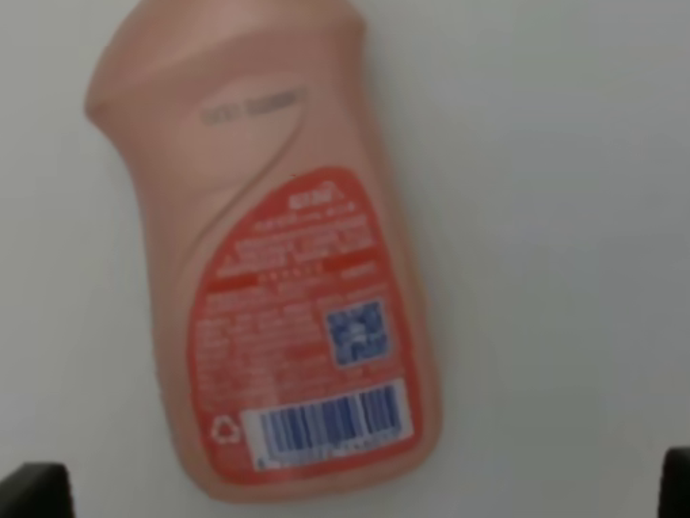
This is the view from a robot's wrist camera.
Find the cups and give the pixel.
Not in the image
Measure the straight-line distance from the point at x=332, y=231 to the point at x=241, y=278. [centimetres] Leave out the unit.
1.9
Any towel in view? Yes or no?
No
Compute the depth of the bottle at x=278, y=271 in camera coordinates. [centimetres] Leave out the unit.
14.8
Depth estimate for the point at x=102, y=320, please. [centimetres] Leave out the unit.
18.0
